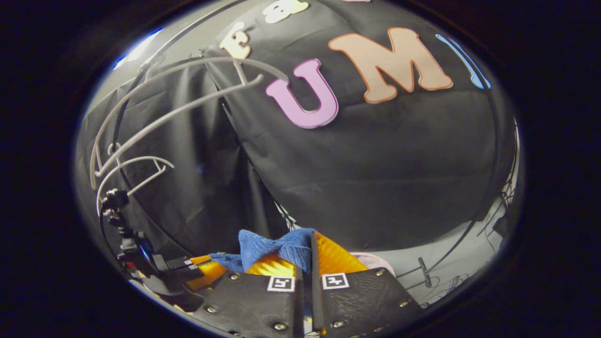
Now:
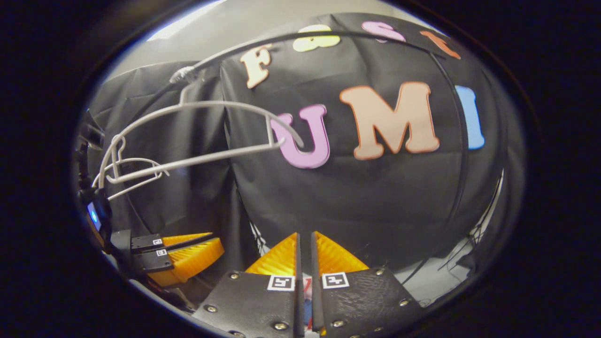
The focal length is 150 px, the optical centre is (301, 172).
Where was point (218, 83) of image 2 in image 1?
[206, 73]
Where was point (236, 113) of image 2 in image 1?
[232, 93]
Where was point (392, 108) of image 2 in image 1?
[389, 49]
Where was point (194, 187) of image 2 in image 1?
[206, 176]
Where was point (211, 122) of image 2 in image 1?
[209, 108]
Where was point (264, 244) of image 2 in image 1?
[293, 223]
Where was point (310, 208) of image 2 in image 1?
[333, 172]
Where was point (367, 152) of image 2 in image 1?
[379, 94]
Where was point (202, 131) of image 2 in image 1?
[202, 118]
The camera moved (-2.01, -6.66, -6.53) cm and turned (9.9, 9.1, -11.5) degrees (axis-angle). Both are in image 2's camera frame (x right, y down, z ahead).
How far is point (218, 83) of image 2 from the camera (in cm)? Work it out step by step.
Match in image 1: (206, 73)
Lens distortion: too large to triangulate
Depth by eye ≈ 71.8 cm
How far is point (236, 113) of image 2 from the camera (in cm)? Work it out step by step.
Match in image 1: (232, 93)
Lens distortion: too large to triangulate
Depth by eye ≈ 74.4 cm
